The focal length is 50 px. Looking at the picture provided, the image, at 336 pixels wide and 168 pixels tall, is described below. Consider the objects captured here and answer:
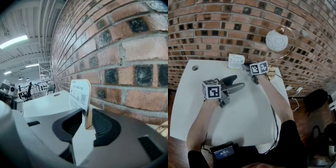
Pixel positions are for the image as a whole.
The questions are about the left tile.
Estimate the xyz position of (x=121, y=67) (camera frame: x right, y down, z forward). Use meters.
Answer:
(0.094, -0.041, 0.100)

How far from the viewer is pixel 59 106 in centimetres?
23.9

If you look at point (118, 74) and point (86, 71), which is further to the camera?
point (86, 71)

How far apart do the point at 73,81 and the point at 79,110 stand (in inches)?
3.38

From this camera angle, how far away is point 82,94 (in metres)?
0.117

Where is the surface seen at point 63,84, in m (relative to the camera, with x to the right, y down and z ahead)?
(-0.273, 0.003, 0.638)

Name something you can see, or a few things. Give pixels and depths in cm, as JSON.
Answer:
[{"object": "thin board", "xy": [80, 95], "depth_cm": 12.4}]

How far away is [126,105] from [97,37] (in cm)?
23.4

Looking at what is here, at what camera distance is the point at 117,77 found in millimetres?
115

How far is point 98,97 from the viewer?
0.189 metres

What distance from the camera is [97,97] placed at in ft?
0.639

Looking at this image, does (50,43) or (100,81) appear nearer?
(100,81)

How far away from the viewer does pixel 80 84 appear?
0.126 m

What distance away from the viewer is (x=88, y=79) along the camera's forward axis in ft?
0.710

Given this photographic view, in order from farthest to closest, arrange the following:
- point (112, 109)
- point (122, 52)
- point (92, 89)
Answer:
point (92, 89) → point (112, 109) → point (122, 52)

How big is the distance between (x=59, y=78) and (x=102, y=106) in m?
0.788

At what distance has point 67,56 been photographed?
1.159 feet

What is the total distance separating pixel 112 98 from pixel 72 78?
0.284 meters
